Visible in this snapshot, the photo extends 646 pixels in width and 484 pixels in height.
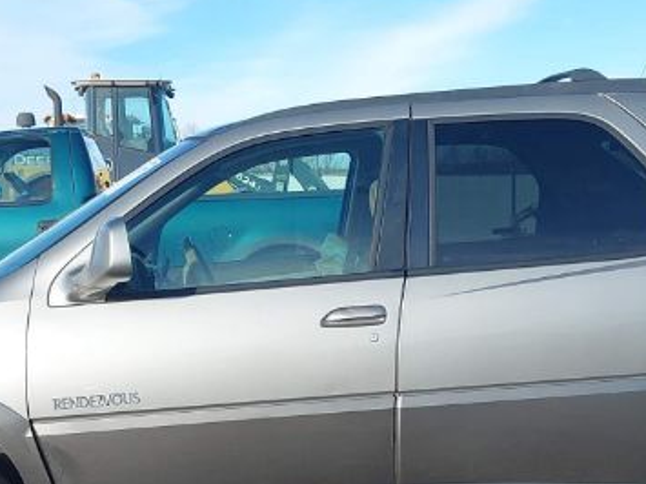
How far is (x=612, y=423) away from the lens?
379 centimetres

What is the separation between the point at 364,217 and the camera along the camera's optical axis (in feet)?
13.0

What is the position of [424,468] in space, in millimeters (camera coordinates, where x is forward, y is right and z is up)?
(3750, 369, -817)

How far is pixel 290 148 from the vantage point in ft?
13.4

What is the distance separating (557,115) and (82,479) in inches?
87.5

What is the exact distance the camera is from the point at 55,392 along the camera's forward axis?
3650mm

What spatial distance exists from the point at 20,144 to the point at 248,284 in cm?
537

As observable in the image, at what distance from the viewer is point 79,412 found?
144 inches

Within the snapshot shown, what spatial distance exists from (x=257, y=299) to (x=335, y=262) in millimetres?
338

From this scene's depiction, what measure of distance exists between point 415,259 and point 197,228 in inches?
31.9

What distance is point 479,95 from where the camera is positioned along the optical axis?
4.18 metres

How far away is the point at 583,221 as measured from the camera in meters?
3.93

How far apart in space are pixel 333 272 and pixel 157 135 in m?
12.7

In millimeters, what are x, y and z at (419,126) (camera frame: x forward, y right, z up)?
(4049, 362, 426)

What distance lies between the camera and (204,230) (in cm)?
393

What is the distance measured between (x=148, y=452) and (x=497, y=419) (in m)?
1.25

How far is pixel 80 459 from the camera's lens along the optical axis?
3.67 m

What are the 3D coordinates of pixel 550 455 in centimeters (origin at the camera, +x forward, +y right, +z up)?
(379, 83, -78)
